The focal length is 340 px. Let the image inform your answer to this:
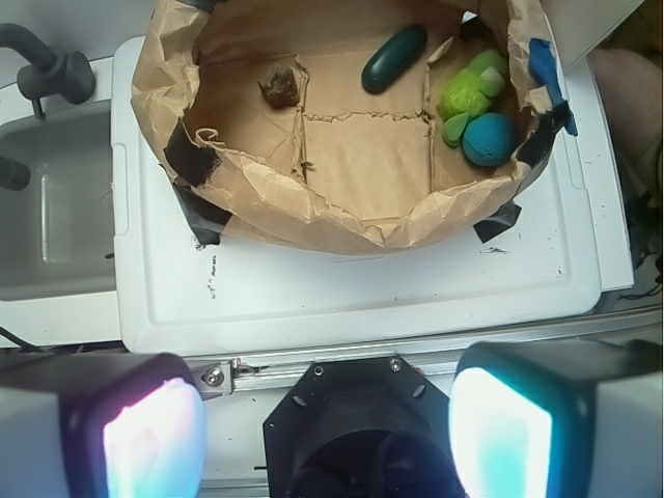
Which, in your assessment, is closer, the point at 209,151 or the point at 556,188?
the point at 209,151

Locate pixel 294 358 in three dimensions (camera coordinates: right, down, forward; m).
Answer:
(-0.017, 0.083, 0.272)

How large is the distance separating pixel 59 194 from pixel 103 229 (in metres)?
0.06

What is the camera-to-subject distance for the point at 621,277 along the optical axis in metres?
0.27

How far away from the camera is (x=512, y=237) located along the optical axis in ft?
0.91

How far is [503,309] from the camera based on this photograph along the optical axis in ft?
0.89

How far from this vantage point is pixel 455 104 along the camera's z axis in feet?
0.86

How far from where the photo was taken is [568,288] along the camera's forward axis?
0.27 m

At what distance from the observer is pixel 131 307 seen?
0.28 meters

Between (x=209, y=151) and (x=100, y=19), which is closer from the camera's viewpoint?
(x=209, y=151)

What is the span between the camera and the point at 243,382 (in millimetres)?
271

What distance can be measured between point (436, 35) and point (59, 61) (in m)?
0.33

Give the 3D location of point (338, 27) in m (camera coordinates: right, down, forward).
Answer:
(0.020, -0.199, 0.291)

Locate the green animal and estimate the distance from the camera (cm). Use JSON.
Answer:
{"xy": [469, 95], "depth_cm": 25.4}

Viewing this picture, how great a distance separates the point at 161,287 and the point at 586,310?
35.5cm

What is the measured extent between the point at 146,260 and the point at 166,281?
0.081 feet

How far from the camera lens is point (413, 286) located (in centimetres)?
27.6
